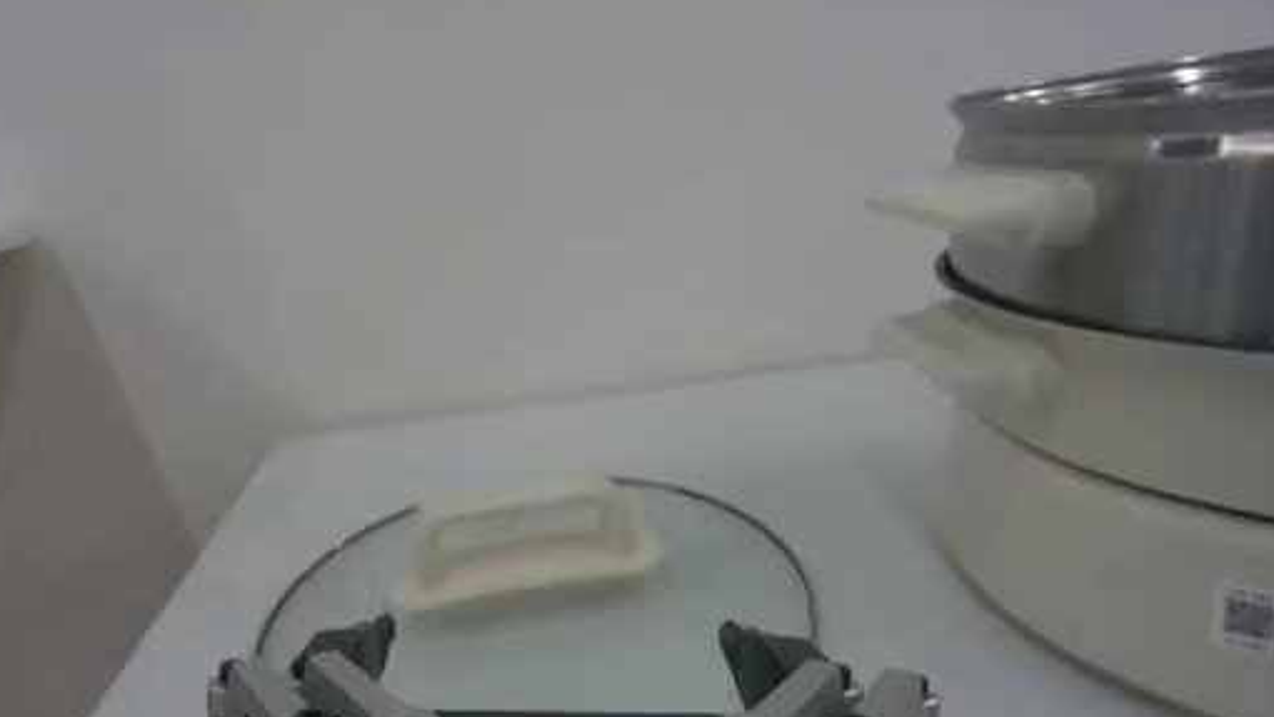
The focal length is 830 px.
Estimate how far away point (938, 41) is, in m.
0.61
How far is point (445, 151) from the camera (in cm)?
63.9
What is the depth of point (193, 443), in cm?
72.5
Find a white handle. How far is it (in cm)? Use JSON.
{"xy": [1020, 208], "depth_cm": 27.3}
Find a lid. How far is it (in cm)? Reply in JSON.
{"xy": [593, 648], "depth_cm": 39.5}
